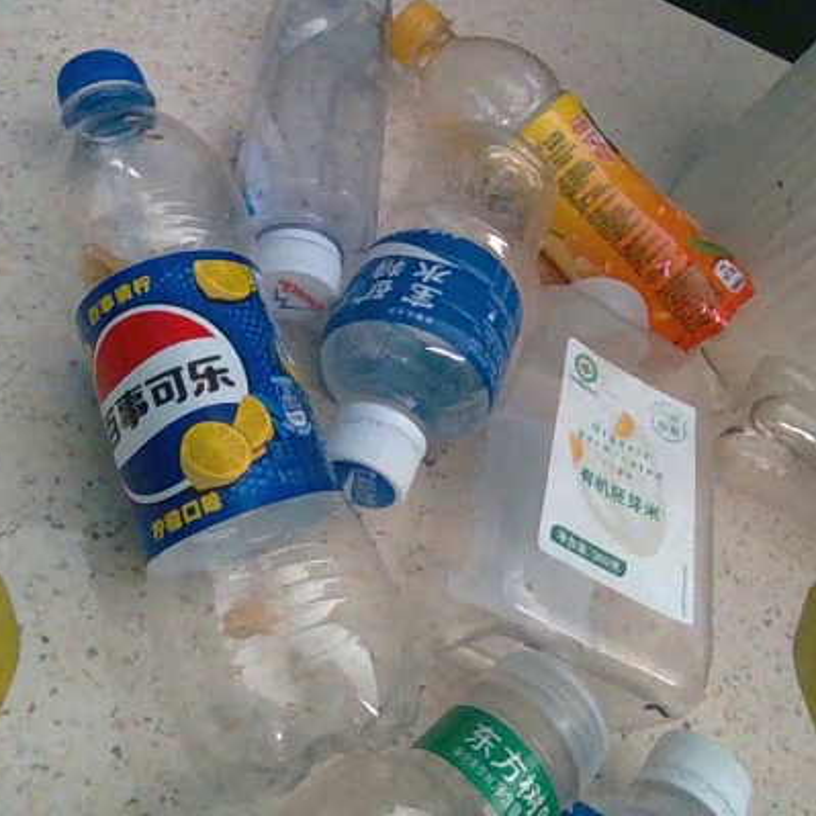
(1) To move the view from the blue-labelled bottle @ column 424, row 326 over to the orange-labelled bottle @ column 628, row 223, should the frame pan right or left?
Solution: Right
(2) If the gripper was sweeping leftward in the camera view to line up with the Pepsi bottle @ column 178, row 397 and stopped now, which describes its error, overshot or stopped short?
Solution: Stopped short
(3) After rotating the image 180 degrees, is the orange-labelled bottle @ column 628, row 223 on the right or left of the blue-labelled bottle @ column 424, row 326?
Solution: Left
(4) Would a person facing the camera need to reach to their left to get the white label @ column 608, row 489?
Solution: Yes
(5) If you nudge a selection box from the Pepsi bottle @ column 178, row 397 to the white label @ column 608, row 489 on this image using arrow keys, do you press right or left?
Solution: Right
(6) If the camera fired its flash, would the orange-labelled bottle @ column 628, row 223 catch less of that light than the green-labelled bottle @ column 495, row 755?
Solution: Yes
